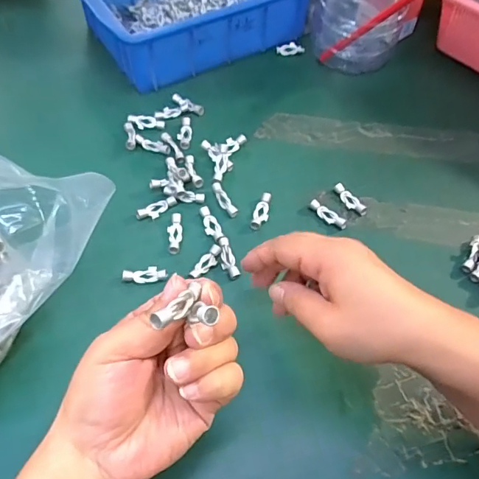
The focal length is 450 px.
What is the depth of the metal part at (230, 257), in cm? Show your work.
Edges: (219, 237), (234, 279)
Real size ≈ 3.7 cm
Size in the image = √((234 - 219)² + (279 - 237)²) = 45 px
Distance from the camera = focal length × real size / size in the image = 450 × 3.7 / 45 = 37.0 cm
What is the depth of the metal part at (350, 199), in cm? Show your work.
Edges: (334, 186), (364, 214)
Real size ≈ 3.8 cm
Size in the image = √((364 - 334)² + (214 - 186)²) = 41 px
Distance from the camera = focal length × real size / size in the image = 450 × 3.8 / 41 = 41.7 cm
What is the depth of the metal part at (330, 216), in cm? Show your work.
Edges: (309, 203), (345, 227)
Real size ≈ 3.9 cm
Size in the image = √((345 - 309)² + (227 - 203)²) = 43 px
Distance from the camera = focal length × real size / size in the image = 450 × 3.9 / 43 = 40.8 cm
